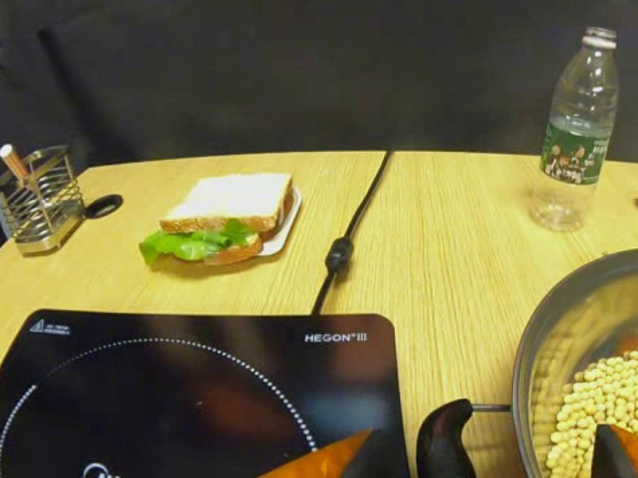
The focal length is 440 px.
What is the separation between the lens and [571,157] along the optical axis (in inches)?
13.36

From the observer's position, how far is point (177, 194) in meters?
0.55

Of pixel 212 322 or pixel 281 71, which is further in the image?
pixel 281 71

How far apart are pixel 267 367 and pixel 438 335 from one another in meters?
0.13

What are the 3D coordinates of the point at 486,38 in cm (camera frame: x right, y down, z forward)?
(20.7, -32.4, 50.8)

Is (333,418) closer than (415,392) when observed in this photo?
Yes

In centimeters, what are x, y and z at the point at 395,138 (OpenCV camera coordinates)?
(11.0, -17.4, 63.6)

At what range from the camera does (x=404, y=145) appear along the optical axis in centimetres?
64.1

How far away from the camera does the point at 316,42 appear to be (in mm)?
568

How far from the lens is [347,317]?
24.9 cm

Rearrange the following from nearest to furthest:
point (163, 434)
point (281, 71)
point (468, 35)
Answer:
1. point (163, 434)
2. point (468, 35)
3. point (281, 71)

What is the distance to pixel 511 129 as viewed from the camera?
0.58m

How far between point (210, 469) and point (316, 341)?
0.330ft

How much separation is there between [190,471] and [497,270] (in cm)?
29.9

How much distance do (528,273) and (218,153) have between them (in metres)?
0.55

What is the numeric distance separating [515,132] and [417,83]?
0.17 meters

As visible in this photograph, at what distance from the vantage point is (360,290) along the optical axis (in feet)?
1.14

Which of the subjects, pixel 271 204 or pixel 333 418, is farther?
pixel 271 204

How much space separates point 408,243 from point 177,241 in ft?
0.71

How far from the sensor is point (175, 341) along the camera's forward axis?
246 millimetres

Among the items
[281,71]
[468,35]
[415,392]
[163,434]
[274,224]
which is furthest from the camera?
[281,71]

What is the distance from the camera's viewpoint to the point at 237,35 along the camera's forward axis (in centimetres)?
58.1

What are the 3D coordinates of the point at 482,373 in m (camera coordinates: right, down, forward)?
(0.103, 0.102, 0.254)
